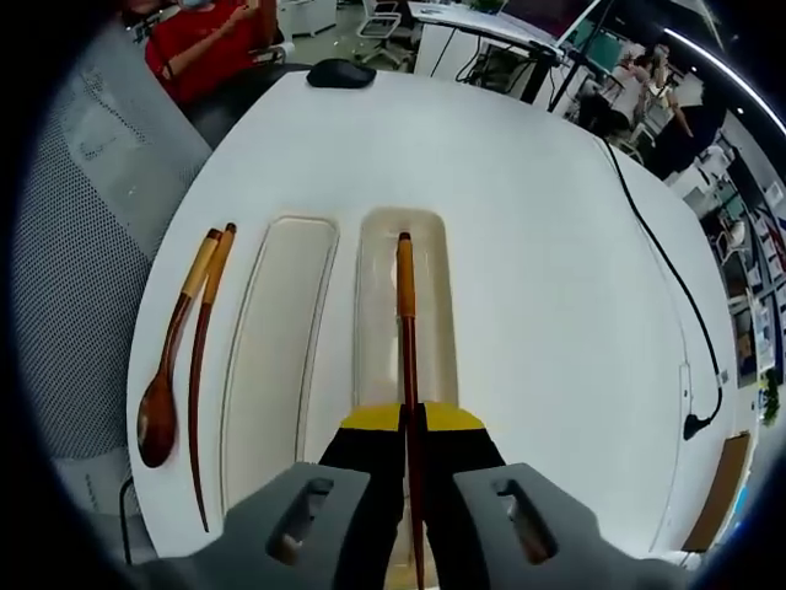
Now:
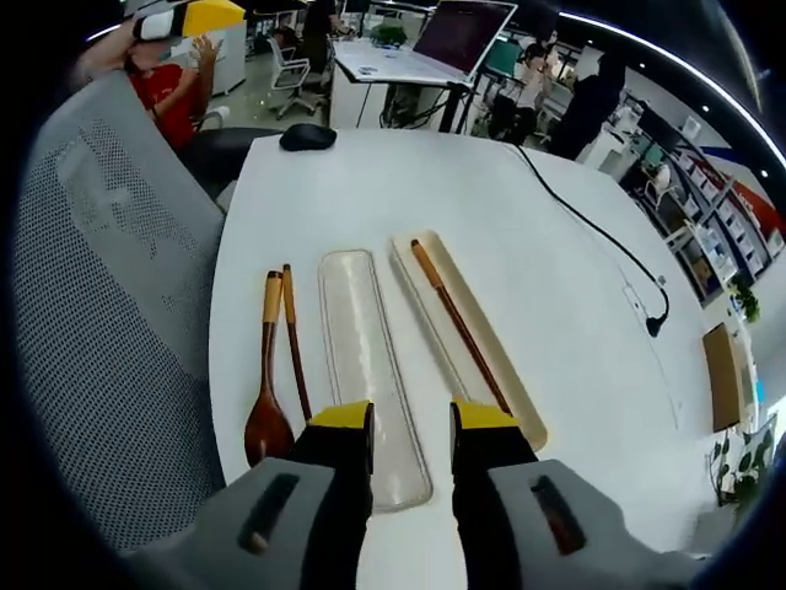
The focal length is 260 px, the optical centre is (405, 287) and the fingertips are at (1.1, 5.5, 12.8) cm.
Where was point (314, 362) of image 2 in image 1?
[215, 352]
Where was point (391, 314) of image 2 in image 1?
[326, 314]
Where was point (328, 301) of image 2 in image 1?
[259, 279]
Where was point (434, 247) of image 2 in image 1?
[429, 245]
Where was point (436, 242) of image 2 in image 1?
[436, 238]
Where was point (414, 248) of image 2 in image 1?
[400, 243]
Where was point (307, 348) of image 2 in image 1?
[213, 336]
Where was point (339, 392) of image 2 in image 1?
[232, 388]
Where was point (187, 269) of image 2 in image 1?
[149, 219]
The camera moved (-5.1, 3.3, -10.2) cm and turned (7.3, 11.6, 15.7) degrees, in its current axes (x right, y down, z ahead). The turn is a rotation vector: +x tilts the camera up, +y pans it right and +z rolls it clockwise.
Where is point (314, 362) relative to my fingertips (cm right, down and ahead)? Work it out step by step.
Match in image 1: (215, 352)
Lens distortion: too large to triangulate
Depth ≈ 19.7 cm
Right of the camera ≈ -7.4 cm
Down from the camera ≈ 6.1 cm
Offset = (right, down, depth) − fingertips = (-7.4, 6.1, 19.7) − (1.1, 5.5, 12.8) = (-8.5, 0.6, 6.9) cm
Between the fingers? no
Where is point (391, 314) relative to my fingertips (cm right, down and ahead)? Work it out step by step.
Match in image 1: (326, 314)
Lens distortion: small
Without the rotation = (326, 314) rotated by (-7.3, -11.6, -15.7) degrees = (278, 382)
Disparity in x = 278 − 391 = -113 px
Pixels from centre = 278 − 405 = -127 px
Depth = (focal length × move right − pixels from centre × move ahead) / disparity = (260 × (-5.1) − (-127) × (-10.2)) / (-113) = (-1326 − 1295.4) / (-113) = -2621.4 / (-113) = 23.2 cm
Right of the camera = (x − centre x) × depth / focal length = (391 − 405) × 23.2 / 260 = -1.2 cm
Down from the camera = (y − centre y) × depth / focal length = (314 − 287) × 23.2 / 260 = 2.4 cm
Offset = (right, down, depth) − fingertips = (-1.2, 2.4, 23.2) − (1.1, 5.5, 12.8) = (-2.3, -3.1, 10.4) cm
Between the fingers? no
